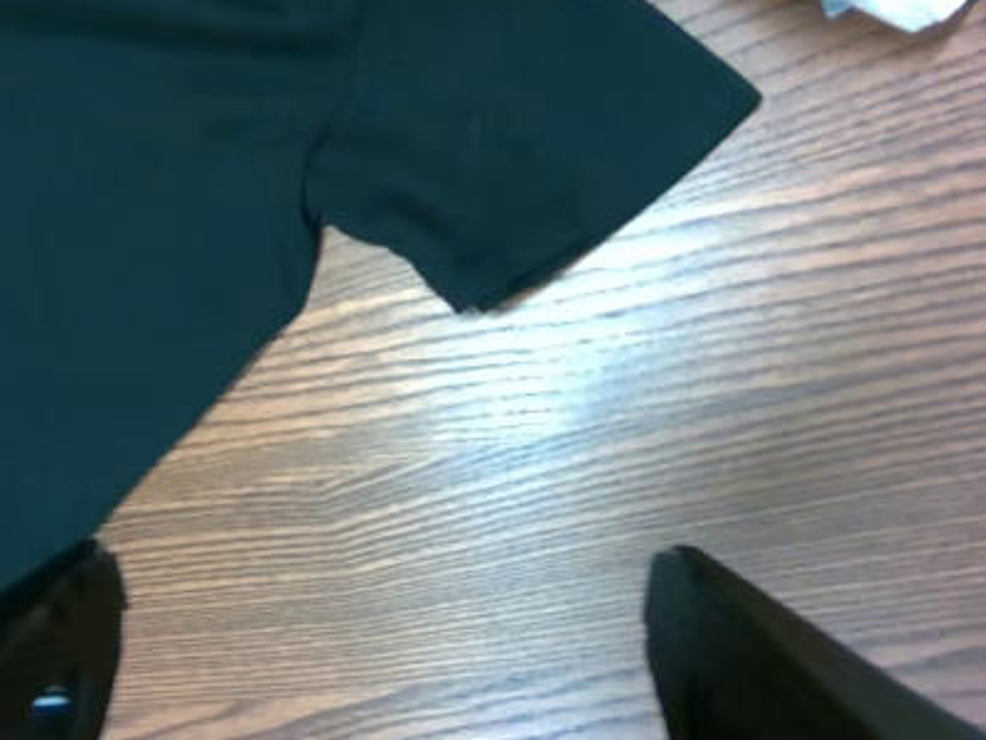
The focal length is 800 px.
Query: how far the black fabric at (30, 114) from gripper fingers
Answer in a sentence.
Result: The gap between the jaw tips and the black fabric at (30, 114) is about 384 millimeters.
